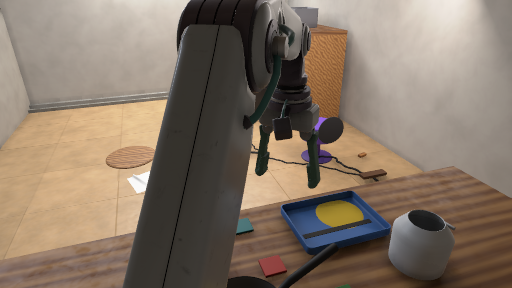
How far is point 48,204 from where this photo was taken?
238.8 centimetres

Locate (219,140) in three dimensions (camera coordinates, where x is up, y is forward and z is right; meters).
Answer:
(0.002, 0.200, -0.022)

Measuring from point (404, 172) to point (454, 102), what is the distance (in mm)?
680

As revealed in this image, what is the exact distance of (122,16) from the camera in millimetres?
4140

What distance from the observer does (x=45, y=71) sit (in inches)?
161.95

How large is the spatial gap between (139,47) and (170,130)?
4.57 meters

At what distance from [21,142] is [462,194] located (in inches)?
148.66

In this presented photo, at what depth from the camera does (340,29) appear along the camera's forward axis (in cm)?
351.2

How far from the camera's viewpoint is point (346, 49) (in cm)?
358.4

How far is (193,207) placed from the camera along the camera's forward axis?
0.19 m

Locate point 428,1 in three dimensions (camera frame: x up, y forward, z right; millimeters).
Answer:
(1072, 2502, 1298)

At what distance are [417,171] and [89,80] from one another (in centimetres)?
397.5

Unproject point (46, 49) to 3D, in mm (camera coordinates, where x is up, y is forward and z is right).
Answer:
(1143, 4023, -2535)

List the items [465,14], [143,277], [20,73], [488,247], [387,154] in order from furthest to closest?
[20,73] → [387,154] → [465,14] → [488,247] → [143,277]

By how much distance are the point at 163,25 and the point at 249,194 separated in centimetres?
290.3

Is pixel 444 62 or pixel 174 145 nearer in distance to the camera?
pixel 174 145

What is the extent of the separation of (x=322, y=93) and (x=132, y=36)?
2533mm

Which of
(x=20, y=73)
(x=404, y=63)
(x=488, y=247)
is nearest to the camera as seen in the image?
(x=488, y=247)

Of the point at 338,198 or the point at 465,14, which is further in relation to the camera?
the point at 465,14

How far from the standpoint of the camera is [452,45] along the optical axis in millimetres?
2363

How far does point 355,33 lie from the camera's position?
3396mm

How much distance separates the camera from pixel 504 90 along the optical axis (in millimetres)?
2064
